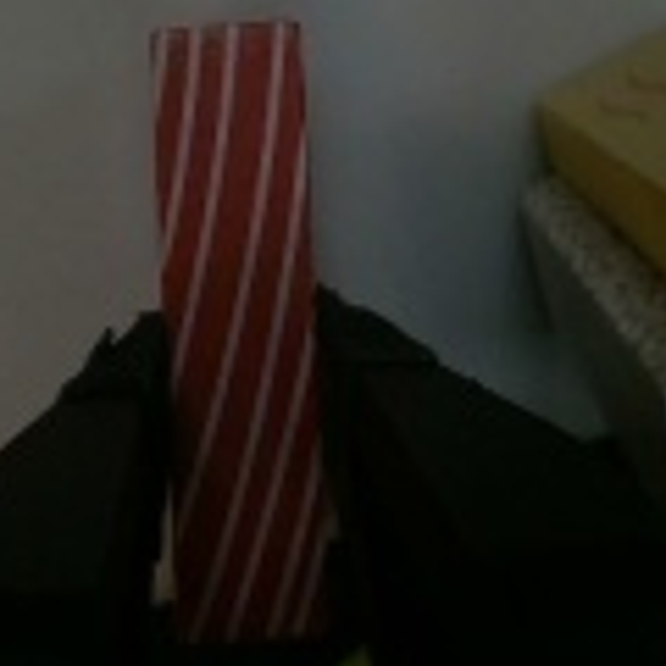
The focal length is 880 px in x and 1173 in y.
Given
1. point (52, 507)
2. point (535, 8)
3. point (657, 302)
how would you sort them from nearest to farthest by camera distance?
point (52, 507) → point (657, 302) → point (535, 8)

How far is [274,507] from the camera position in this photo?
0.13 metres

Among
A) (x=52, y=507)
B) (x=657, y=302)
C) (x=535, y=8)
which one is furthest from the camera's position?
(x=535, y=8)

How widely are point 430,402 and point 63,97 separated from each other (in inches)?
3.48

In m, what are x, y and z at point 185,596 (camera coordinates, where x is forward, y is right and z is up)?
(0.128, -0.022, -0.029)

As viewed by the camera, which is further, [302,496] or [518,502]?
[302,496]

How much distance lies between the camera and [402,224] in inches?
6.42

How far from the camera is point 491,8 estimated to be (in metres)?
0.16

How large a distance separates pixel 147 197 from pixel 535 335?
2.92 inches

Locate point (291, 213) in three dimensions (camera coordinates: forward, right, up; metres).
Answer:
(0.129, -0.006, 0.013)

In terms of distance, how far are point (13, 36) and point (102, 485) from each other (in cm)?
9.2

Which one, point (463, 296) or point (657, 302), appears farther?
point (463, 296)

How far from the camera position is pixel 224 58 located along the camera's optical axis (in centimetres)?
12.6

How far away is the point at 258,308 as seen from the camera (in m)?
0.13

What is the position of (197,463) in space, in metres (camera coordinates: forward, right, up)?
(0.128, -0.020, -0.014)

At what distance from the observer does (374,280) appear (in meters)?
0.17

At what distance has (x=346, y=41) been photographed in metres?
0.16

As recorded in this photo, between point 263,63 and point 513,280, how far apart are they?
62mm

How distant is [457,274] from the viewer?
16.5 centimetres

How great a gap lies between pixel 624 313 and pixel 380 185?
0.06 m

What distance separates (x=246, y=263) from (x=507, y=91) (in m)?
0.06

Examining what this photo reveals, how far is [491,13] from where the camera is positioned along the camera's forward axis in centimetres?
15.8

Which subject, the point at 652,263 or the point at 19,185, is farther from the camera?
the point at 19,185
